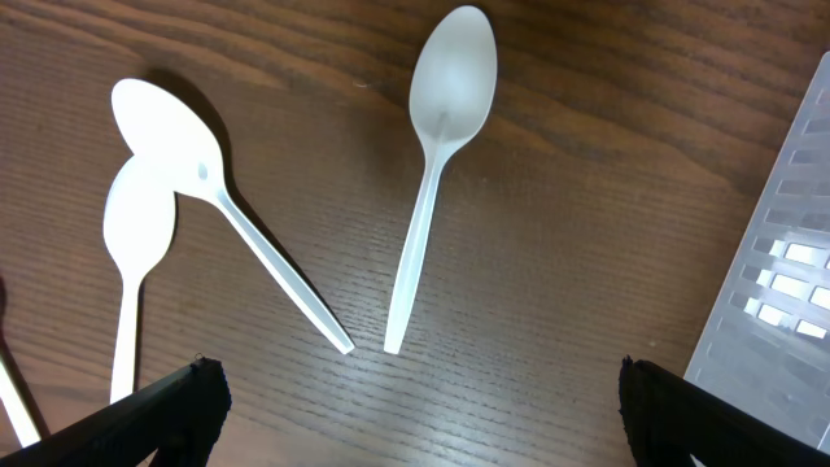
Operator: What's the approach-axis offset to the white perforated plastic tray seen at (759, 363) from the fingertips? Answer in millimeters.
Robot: About 63mm
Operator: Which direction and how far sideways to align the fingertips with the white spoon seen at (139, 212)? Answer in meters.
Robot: Left 0.143m
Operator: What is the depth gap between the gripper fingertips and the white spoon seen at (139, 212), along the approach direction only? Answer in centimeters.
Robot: About 12.7cm
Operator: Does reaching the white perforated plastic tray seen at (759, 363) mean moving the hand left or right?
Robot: Right
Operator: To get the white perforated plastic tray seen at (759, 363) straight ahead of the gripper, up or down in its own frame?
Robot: Down
